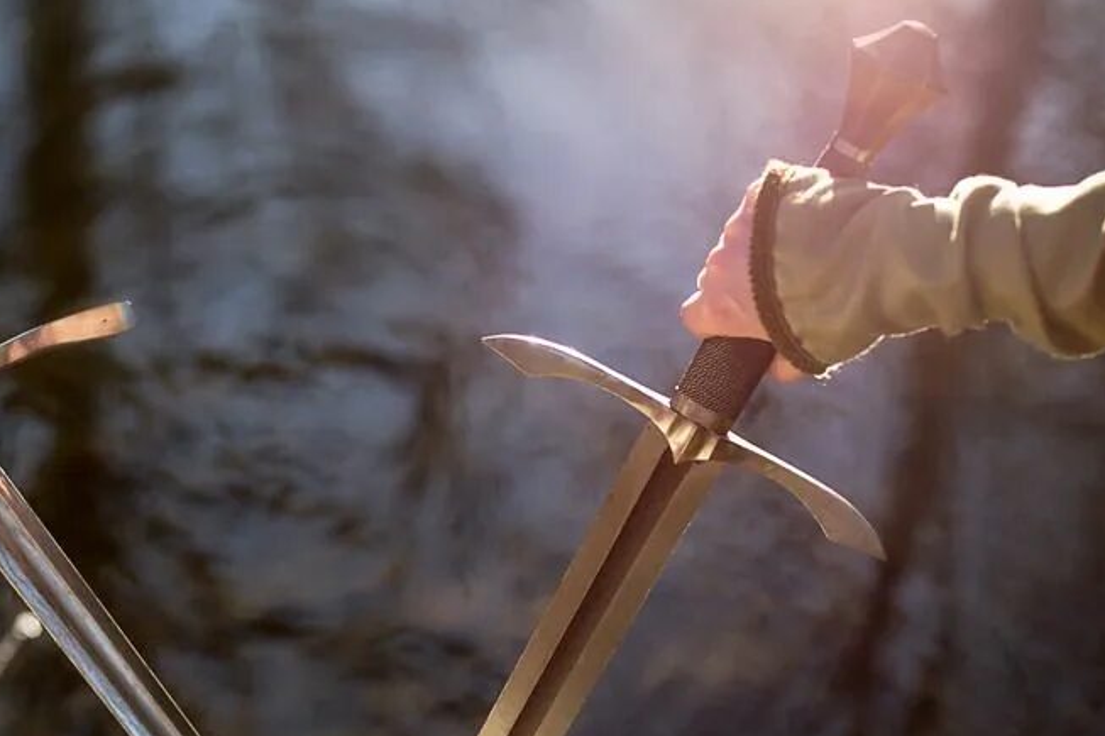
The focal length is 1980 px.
Need depth of the sword blade near (129, 686) from the camera. [cm] Tell me briefly.

It's about 99.4 cm away.

Okay, and how long is the sleeve cuff? [cm] Tell me briefly.

I make the sleeve cuff about 8.8 cm.

